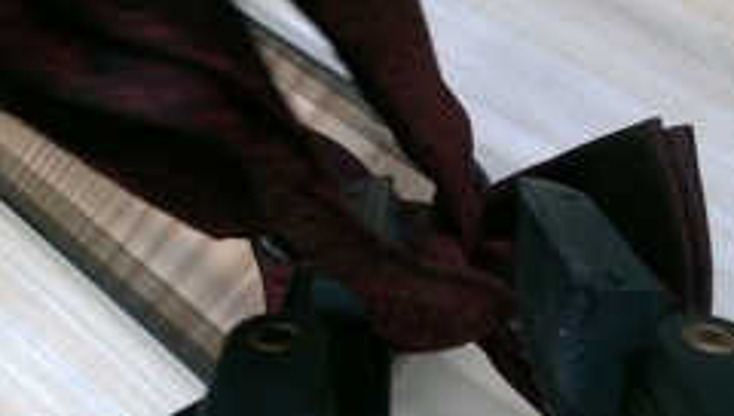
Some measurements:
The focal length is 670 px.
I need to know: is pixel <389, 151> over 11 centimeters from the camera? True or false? true
